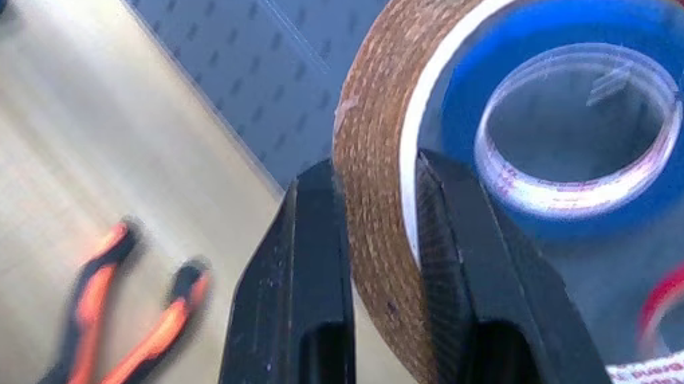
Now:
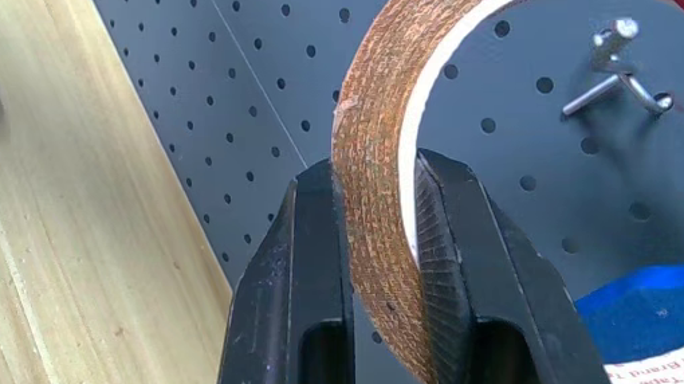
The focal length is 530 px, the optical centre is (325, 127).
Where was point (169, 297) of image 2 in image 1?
[182, 143]
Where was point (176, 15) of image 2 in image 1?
out of view
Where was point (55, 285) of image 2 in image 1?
[96, 138]
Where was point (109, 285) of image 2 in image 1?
[135, 136]
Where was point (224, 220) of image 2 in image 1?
[216, 79]
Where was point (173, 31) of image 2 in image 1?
out of view
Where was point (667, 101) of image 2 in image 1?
out of view
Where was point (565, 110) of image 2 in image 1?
out of view
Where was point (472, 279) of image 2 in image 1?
on the gripper
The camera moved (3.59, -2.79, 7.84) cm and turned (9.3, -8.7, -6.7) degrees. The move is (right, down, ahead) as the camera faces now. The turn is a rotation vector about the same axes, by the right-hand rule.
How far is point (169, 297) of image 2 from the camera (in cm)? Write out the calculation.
In image 1: (182, 143)
Lens distortion: small
With the camera's turn undone = (182, 143) rotated by (-9.3, 8.7, 6.7) degrees = (258, 216)
Shift in x = 258 − 169 = 89 px
Pixels from centre = 258 − 325 = -67 px
Depth = (focal length × move right − pixels from centre × move ahead) ÷ shift = (530 × 3.59 − (-67) × 7.84) ÷ 89 = (1902.7 − (-525.28)) ÷ 89 = 2427.98 ÷ 89 = 27.3 cm
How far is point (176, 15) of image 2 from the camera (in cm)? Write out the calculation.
In image 1: out of view, so can't triangulate
Estimated depth ≈ 27.9 cm
